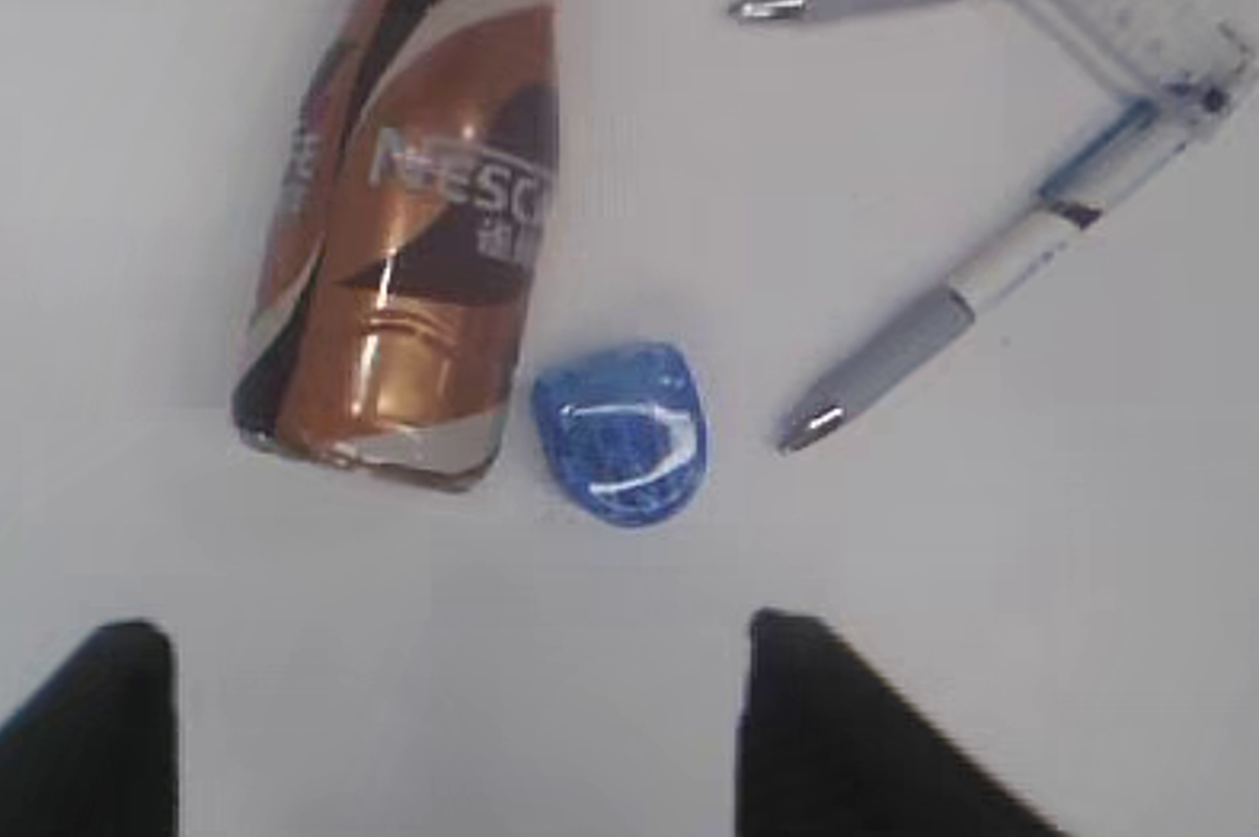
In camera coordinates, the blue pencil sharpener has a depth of 35.6 cm.
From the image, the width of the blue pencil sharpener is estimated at 3.7 cm.
